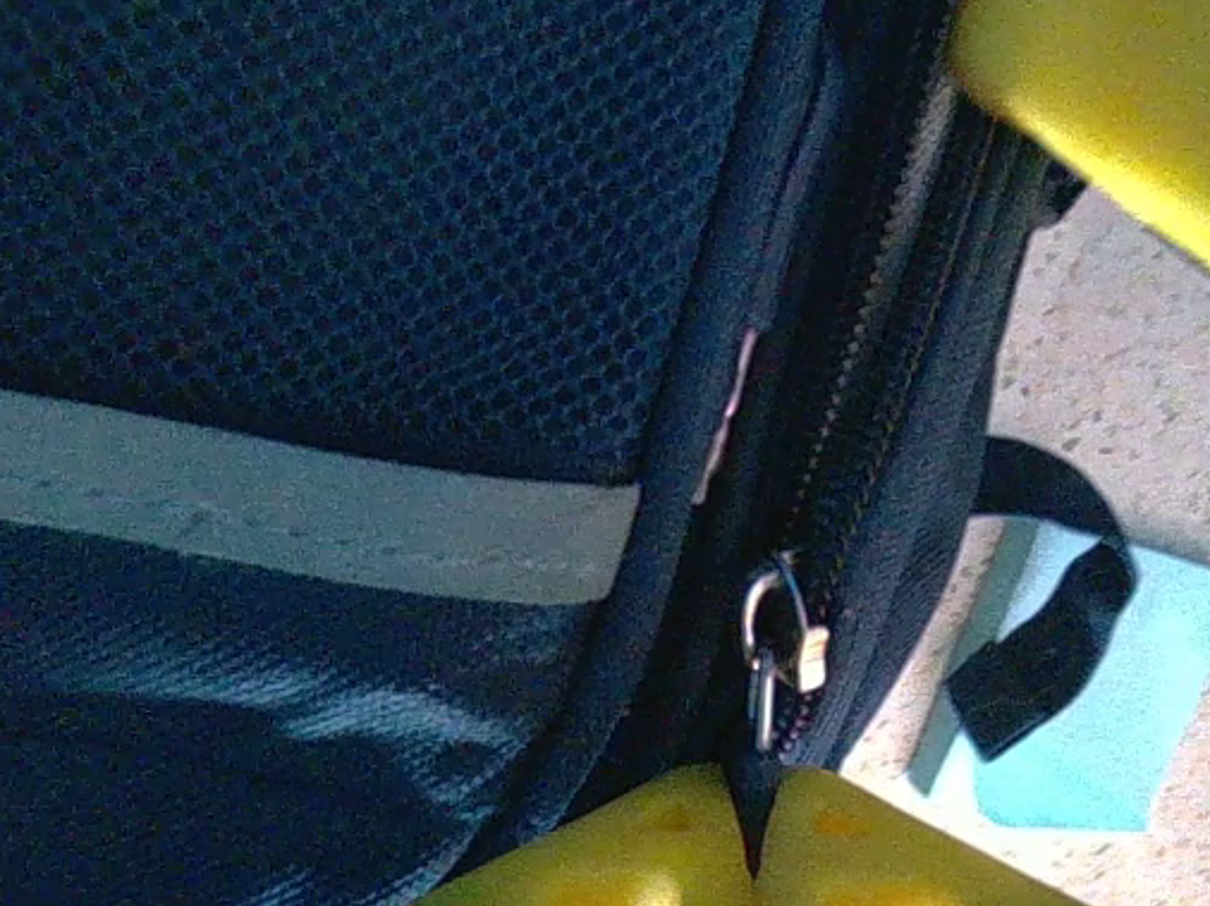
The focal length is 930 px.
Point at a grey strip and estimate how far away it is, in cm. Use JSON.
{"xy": [65, 464], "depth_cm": 7.6}
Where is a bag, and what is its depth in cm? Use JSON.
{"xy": [481, 297], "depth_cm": 7.8}
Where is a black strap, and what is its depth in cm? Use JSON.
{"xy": [1017, 680], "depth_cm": 22.0}
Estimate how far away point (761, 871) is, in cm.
7.1
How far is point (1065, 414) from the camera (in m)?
0.223
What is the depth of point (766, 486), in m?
0.091
